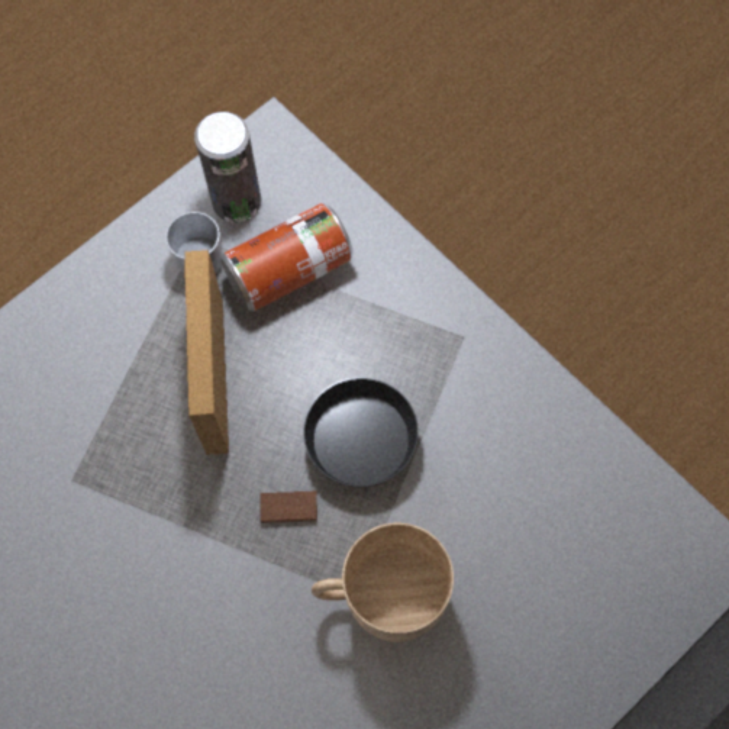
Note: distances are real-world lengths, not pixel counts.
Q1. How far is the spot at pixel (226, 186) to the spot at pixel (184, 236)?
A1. 3.3 inches

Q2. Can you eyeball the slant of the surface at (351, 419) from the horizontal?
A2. 0 deg

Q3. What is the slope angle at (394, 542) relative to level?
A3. 84 deg

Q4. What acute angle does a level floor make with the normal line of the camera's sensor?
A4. 68 deg

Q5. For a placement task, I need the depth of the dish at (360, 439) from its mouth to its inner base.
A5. 1.1 inches

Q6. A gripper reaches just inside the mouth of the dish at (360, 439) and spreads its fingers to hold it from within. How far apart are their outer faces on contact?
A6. 4.3 inches

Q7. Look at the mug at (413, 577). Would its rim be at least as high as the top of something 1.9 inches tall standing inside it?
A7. yes

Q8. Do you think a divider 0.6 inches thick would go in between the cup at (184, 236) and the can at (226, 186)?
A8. yes

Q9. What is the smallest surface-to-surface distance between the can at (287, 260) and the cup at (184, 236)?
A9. 0.2 inches

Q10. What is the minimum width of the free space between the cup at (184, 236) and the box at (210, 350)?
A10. 0.9 inches

